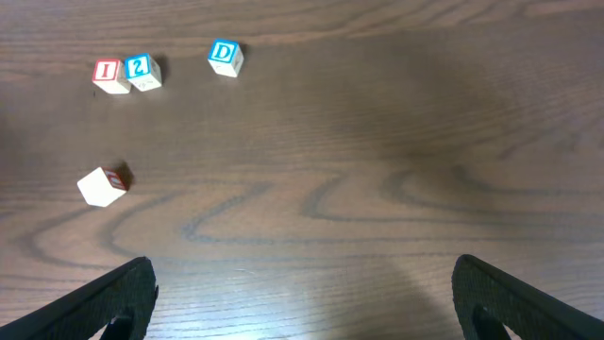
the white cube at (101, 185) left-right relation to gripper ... Left.
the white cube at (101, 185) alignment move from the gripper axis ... Left: 220 mm / down: 85 mm.
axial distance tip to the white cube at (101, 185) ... 224 mm.
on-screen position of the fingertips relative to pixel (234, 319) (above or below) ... Above.
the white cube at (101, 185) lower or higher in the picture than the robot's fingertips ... Higher.
